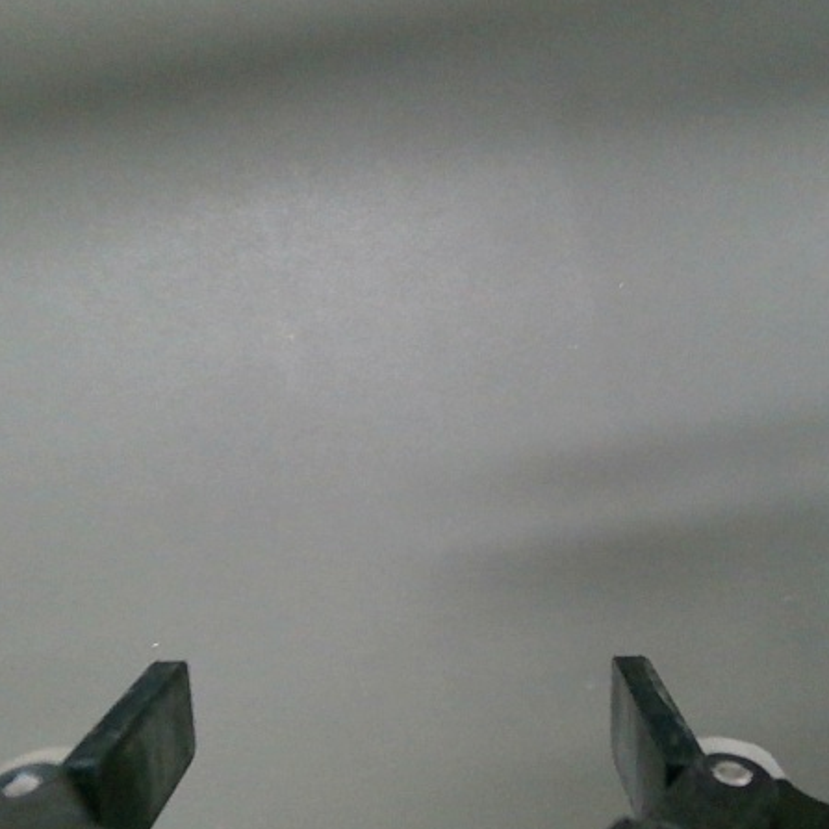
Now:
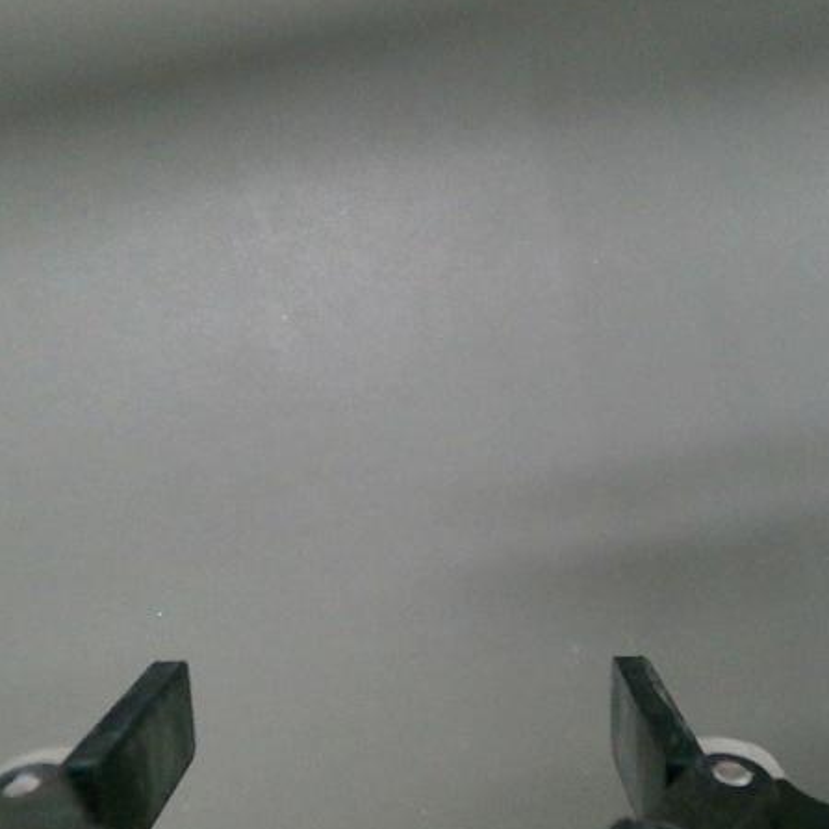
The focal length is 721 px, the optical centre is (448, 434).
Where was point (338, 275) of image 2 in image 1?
[349, 293]
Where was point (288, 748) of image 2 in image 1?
[289, 784]
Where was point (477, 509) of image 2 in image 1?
[491, 540]
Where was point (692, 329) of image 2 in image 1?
[720, 356]
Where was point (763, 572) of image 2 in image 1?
[786, 609]
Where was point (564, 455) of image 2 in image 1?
[583, 485]
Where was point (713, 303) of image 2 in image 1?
[742, 330]
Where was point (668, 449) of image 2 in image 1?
[692, 481]
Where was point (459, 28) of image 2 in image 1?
[482, 35]
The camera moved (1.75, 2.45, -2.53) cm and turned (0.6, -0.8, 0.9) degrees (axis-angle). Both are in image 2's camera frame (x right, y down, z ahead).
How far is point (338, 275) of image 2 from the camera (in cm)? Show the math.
Match in image 1: (349, 293)
Lens distortion: small
With the camera's turn undone = (349, 293) rotated by (-0.6, 0.8, -0.9) degrees = (357, 303)
Shift in y = 303 - 275 = 28 px
Pixels from centre = 303 - 434 = -131 px
Depth = (focal length · move down - pixels from centre · move ahead) / shift = (721 · 2.45 - (-131) · (-2.53)) / 28 = (1766.45 - 331.43) / 28 = 1435.02 / 28 = 51.3 cm
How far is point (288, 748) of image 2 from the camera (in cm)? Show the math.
Match in image 1: (289, 784)
Lens distortion: small
With the camera's turn undone = (289, 784) rotated by (-0.6, 0.8, -0.9) degrees = (304, 795)
Shift in y = 795 - 748 = 47 px
Pixels from centre = 795 - 434 = 361 px
Depth = (focal length · move down - pixels from centre · move ahead) / shift = (721 · 2.45 - 361 · (-2.53)) / 47 = (1766.45 - (-913.33)) / 47 = 2679.78 / 47 = 57.0 cm
